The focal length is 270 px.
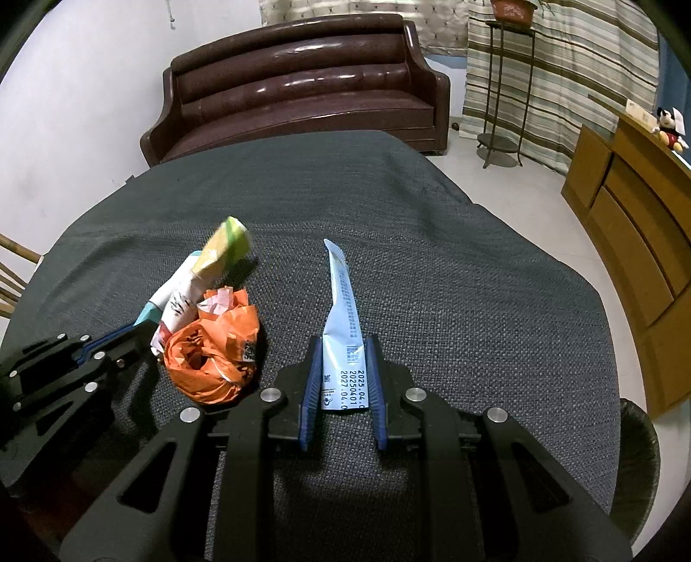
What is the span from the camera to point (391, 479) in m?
0.09

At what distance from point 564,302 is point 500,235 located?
0.274 feet

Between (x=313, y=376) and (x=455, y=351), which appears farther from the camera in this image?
(x=455, y=351)

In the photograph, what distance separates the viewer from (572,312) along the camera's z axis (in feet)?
0.40

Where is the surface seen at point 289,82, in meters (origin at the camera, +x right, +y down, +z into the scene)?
(-0.378, -1.299, 1.375)

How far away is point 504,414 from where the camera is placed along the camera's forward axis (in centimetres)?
6.2

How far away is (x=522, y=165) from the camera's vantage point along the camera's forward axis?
52.79 inches

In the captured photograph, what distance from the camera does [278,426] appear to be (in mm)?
64

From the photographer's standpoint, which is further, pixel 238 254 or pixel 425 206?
pixel 425 206

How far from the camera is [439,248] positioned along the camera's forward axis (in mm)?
170

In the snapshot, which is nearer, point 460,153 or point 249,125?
point 249,125

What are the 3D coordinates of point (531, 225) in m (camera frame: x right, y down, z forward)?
(0.857, -0.253, 1.003)

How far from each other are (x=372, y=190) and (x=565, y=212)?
4.656ft

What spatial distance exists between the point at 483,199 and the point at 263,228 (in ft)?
4.09

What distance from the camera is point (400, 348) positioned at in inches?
4.92

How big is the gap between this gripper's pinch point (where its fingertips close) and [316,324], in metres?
0.02

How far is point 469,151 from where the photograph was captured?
1464 millimetres

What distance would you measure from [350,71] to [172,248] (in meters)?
1.80

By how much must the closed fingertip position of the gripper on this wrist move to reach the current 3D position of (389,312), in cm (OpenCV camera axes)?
(2.1, -1.9, 1.0)

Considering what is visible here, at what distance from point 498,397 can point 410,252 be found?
0.10 metres

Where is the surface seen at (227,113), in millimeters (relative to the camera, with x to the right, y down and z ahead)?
(-810, -1132, 1420)

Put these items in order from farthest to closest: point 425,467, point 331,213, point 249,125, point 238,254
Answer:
point 249,125, point 331,213, point 238,254, point 425,467

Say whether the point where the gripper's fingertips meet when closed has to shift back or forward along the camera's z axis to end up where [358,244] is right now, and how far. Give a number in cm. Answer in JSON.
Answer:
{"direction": "forward", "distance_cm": 4.5}

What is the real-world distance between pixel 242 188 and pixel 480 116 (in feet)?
6.14

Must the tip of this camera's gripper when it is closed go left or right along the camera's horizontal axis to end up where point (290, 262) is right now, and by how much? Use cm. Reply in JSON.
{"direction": "left", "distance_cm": 3.7}

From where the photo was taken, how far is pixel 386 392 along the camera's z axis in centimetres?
8.0

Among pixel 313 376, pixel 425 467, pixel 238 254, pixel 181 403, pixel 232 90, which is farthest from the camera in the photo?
pixel 232 90
